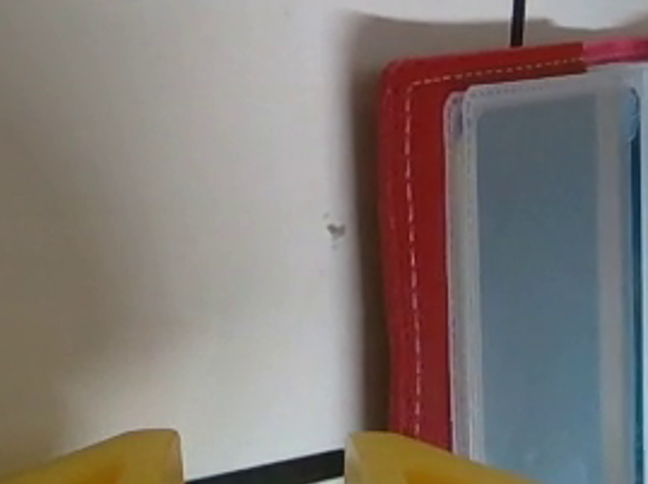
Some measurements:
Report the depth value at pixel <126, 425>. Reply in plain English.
Looking through the camera, pixel <126, 425> is about 0.106 m away.
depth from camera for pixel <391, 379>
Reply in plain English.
The camera sees pixel <391, 379> at a depth of 0.135 m.
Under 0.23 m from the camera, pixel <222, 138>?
Yes
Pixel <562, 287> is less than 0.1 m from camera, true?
No
